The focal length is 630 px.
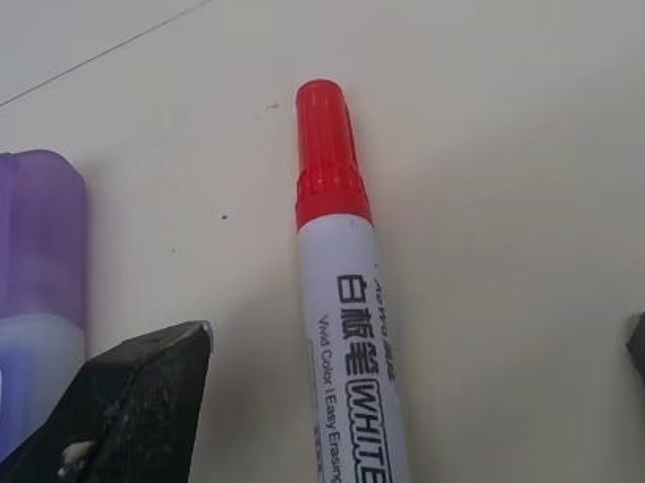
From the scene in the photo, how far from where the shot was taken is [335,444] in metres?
0.089

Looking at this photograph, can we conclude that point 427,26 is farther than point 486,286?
Yes

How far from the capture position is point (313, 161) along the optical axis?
11.5cm

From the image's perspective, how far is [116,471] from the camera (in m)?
0.066

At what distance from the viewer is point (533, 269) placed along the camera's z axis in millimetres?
109

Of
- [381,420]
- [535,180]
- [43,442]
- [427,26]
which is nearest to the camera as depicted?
[43,442]

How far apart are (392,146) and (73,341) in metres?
0.071

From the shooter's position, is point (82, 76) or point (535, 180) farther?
point (82, 76)

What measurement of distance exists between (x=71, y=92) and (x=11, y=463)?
108mm

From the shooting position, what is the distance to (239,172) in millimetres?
131

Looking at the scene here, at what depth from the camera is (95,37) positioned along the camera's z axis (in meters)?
0.159

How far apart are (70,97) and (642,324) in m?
0.131

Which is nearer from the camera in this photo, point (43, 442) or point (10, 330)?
point (43, 442)

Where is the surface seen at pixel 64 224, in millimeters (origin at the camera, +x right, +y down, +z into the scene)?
(-48, -3, 120)

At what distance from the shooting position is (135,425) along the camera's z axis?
71 millimetres

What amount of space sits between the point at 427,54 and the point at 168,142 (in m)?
0.059

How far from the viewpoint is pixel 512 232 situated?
0.114m

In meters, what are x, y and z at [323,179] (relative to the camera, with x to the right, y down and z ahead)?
(0.000, -0.011, 0.112)

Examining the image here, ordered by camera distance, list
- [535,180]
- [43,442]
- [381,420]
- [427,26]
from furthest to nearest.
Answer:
[427,26] → [535,180] → [381,420] → [43,442]

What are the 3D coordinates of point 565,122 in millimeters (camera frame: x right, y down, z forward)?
(49, -24, 123)

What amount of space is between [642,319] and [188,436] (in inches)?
2.87

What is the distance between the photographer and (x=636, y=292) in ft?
0.339
